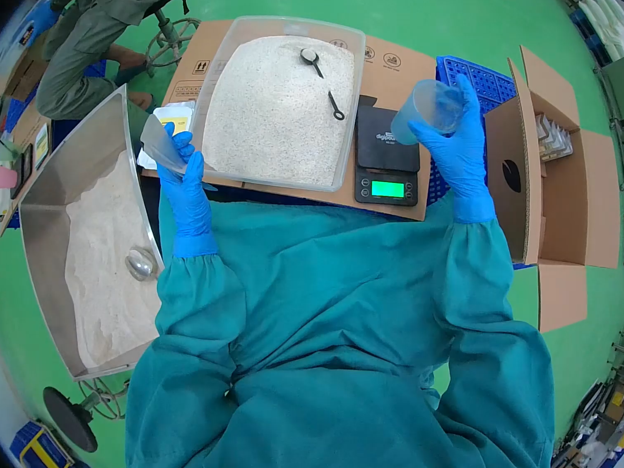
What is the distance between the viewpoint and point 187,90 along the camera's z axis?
1.482 feet

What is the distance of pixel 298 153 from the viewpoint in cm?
43.0

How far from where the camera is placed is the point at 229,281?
0.336 meters

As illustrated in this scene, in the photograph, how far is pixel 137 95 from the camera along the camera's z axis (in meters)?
0.651

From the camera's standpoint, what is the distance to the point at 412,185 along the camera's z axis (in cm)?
46.6

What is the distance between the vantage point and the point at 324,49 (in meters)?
0.448

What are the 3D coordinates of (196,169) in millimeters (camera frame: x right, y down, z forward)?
(-129, -72, 257)

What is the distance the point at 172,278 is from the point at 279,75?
1.230 feet

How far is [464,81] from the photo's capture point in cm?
24.5

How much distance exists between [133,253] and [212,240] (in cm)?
63.8

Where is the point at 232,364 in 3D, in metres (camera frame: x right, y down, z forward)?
(-0.128, 0.203, 0.349)

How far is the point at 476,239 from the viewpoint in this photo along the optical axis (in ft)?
0.893

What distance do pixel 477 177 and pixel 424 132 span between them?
88mm

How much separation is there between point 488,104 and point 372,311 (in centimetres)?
62.9

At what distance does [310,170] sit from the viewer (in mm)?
447

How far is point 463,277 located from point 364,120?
1.094 ft

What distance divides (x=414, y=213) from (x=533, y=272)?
0.273 m

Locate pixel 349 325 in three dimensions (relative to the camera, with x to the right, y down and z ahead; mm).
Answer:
(63, 156, 413)
